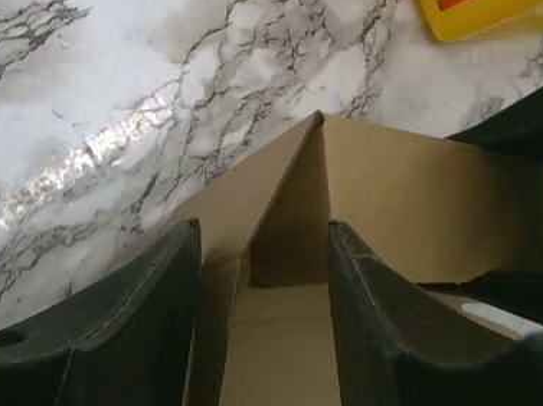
Report the distance the cardboard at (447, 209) lies ahead of the fingertips along the gripper's heading. Answer in cm. Number only. Answer: 3.1
Can you see if the cardboard is left of the fingertips? Return a boolean. Answer: false
